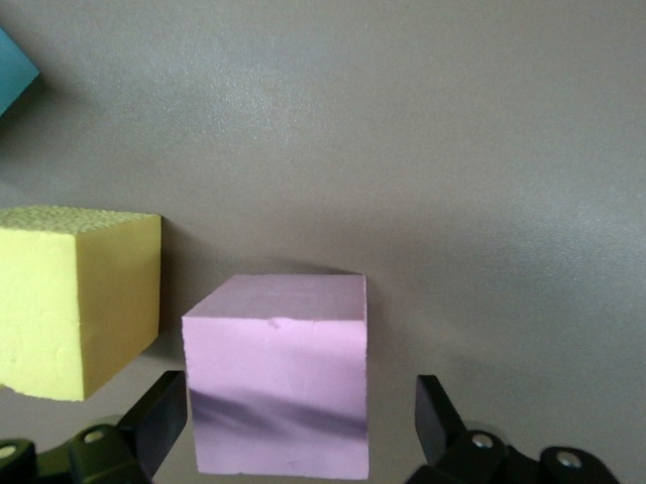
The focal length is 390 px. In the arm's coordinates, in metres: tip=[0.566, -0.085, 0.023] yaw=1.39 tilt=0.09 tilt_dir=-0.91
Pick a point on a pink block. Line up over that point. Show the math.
Pink block: at (278, 398)
Where the gripper would land: (301, 394)
Offset right in the picture ≈ -0.004 m
Offset up in the picture ≈ 0.015 m
Picture right, in the arm's axes = (cos(yaw), sin(yaw)) = (cos(1.39), sin(1.39)) = (0.180, 0.984)
Picture up, in the arm's axes = (-sin(yaw), cos(yaw)) = (-0.984, 0.180)
Move = offset right × picture right + offset up × picture up = -0.004 × (0.180, 0.984) + 0.015 × (-0.984, 0.180) = (-0.015, -0.001) m
New position = tip + move = (0.566, -0.085) + (-0.015, -0.001) = (0.551, -0.086) m
Length of the move = √((-0.015)² + (-0.001)²) = 0.015 m
Lined up before moving (within 0.02 m)? 0.015 < 0.02, so yes
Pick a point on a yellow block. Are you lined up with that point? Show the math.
Yellow block: at (76, 298)
Where the gripper would land: (301, 394)
Offset right in the picture ≈ -0.073 m
Offset up in the picture ≈ 0.050 m
Picture right, in the arm's axes = (cos(yaw), sin(yaw)) = (cos(1.39), sin(1.39)) = (0.180, 0.984)
Picture up, in the arm's axes = (-sin(yaw), cos(yaw)) = (-0.984, 0.180)
Move = offset right × picture right + offset up × picture up = -0.073 × (0.180, 0.984) + 0.050 × (-0.984, 0.180) = (-0.062, -0.063) m
New position = tip + move = (0.566, -0.085) + (-0.062, -0.063) = (0.504, -0.148) m
Length of the move = √((-0.062)² + (-0.063)²) = 0.088 m
Lined up (within 0.02 m)? 0.088 ≥ 0.02, so no
